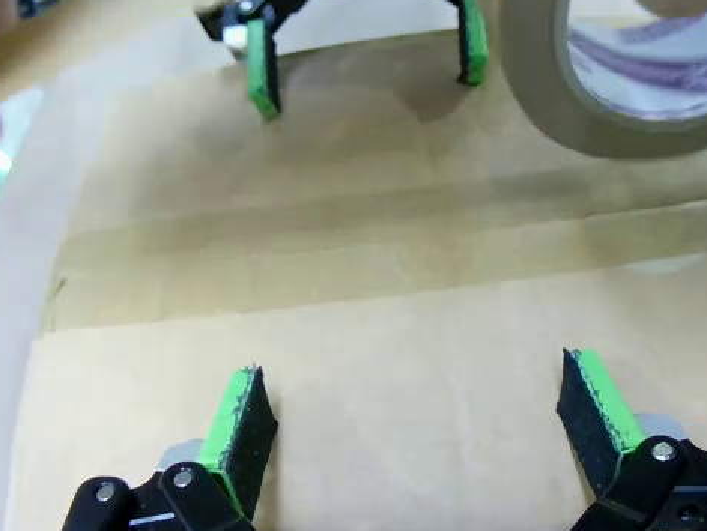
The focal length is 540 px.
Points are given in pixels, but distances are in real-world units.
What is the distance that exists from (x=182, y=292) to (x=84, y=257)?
94 mm

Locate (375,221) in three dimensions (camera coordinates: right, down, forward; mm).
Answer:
(12, -24, 306)

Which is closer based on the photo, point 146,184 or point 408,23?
point 146,184

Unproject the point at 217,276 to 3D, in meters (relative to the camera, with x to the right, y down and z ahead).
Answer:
(-0.078, 0.006, 0.310)

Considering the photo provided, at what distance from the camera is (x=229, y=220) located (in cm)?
33.3

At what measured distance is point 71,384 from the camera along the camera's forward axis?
0.29m

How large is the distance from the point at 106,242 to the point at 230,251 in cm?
10.1

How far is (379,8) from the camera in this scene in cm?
47.0

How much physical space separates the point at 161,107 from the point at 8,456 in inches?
11.46

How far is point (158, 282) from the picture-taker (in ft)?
1.04

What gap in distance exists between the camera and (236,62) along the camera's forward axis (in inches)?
17.24

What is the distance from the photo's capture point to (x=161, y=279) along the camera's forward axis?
1.046ft

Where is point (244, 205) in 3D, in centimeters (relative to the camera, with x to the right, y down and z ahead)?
(-6.8, -3.7, 33.8)

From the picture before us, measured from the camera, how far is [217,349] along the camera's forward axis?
0.28 metres

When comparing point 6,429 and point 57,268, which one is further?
point 57,268

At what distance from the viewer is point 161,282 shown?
318 millimetres

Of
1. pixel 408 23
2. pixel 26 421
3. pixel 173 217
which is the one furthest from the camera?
pixel 408 23

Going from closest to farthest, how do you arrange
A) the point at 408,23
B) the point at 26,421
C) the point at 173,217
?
1. the point at 26,421
2. the point at 173,217
3. the point at 408,23

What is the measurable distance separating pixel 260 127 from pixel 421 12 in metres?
0.19

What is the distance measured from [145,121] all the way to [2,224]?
15.1cm

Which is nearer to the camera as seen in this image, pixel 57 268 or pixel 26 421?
pixel 26 421

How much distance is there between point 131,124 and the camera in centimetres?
42.1

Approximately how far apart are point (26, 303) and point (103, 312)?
8.5 cm
